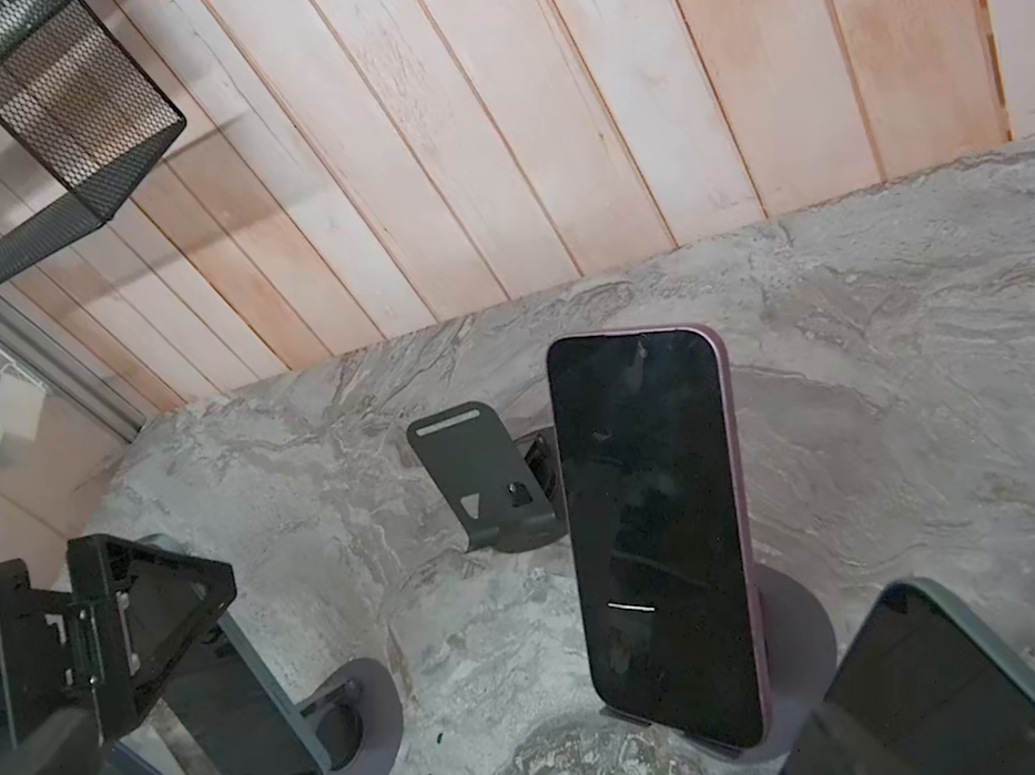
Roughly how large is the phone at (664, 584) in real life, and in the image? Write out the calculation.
Actual size ≈ 14.5 cm
Opposite edges: (632, 330), (683, 730)
Size in pixels = √((683 - 632)² + (730 - 330)²) = 403 px
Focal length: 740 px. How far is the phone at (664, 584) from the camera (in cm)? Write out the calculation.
Distance = focal length · actual size / size in pixels = 740 · 14.5 / 403 = 26.6 cm
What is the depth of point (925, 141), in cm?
44.9
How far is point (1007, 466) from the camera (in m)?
0.316
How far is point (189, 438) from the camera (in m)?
0.809
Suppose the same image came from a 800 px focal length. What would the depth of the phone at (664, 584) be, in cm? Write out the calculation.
Distance = focal length · actual size / size in pixels = 800 · 14.5 / 403 = 28.8 cm
